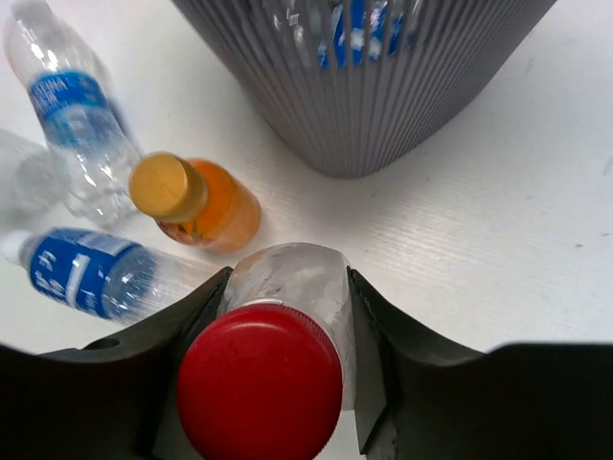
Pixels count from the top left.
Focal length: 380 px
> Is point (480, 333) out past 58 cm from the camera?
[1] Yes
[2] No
[2]
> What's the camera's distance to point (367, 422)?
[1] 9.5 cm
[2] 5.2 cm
[1]
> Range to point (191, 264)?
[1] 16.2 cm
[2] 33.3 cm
[2]
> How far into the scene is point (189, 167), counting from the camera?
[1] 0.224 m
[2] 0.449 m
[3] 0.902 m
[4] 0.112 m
[1]
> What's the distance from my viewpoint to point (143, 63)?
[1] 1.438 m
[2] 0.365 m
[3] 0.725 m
[2]
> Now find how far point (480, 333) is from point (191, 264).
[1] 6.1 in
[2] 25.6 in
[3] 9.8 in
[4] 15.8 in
[3]
